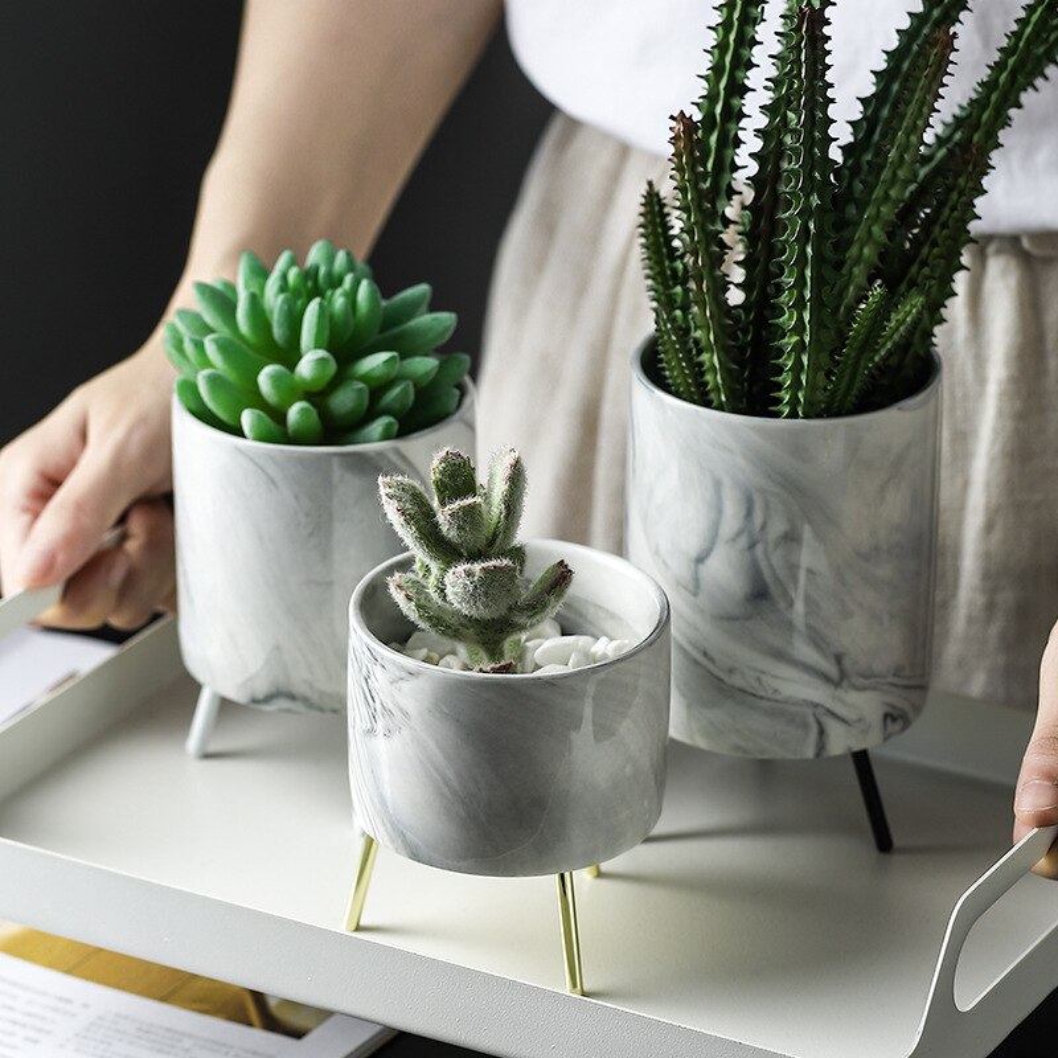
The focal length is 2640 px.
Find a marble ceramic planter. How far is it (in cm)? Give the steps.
Location: (788, 569)
Endpoints: (650, 343), (840, 751)
Size in the image = √((840 − 650)² + (751 − 343)²) = 450 px
True size ≈ 13.7 cm
Depth = focal length × true size / size in the image = 2640 × 13.7 / 450 = 80.4 cm
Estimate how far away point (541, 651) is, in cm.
76.8
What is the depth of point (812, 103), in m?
0.745
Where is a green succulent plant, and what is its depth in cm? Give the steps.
Location: (314, 353)
Endpoints: (163, 340), (467, 366)
Size in the image = √((467 − 163)² + (366 − 340)²) = 305 px
True size ≈ 9.8 cm
Depth = focal length × true size / size in the image = 2640 × 9.8 / 305 = 84.8 cm
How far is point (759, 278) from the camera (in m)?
0.798
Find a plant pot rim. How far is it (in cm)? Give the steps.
Location: (508, 677)
Endpoints: (349, 624), (667, 609)
Size in the image = √((667 − 349)² + (624 − 609)²) = 318 px
True size ≈ 9.3 cm
Depth = focal length × true size / size in the image = 2640 × 9.3 / 318 = 77.2 cm
